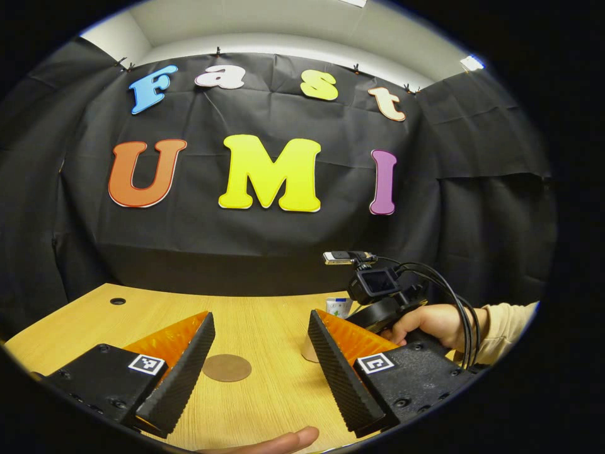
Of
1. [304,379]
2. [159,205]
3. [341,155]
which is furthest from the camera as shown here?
[341,155]

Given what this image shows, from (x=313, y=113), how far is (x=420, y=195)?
1.958ft

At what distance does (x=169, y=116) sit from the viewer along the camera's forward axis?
51.7 cm

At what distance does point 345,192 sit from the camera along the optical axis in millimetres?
735

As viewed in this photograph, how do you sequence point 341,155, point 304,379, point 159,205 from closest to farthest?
point 304,379, point 159,205, point 341,155

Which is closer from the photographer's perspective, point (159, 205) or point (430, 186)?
point (159, 205)

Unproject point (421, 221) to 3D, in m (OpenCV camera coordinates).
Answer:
(0.523, -0.029, 0.767)

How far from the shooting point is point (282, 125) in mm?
657

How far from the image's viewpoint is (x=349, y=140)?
75.9 centimetres

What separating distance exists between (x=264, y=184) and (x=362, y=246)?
0.453m

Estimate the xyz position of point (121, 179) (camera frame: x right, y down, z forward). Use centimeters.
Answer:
(-58.7, -19.2, 45.0)

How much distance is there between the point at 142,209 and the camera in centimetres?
48.8

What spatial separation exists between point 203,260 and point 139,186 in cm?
36.0

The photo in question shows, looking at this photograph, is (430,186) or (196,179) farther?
(430,186)

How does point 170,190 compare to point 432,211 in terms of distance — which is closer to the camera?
point 170,190

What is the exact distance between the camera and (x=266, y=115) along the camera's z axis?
63.7cm

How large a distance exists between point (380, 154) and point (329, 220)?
16.35 inches

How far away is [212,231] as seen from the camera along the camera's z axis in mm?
581

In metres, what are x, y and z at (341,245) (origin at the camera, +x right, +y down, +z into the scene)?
(0.146, 0.077, 0.739)

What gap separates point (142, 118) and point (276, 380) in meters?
0.982

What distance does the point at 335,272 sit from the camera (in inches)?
29.50

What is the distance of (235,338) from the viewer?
359 millimetres

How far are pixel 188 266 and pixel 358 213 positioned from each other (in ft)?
2.088
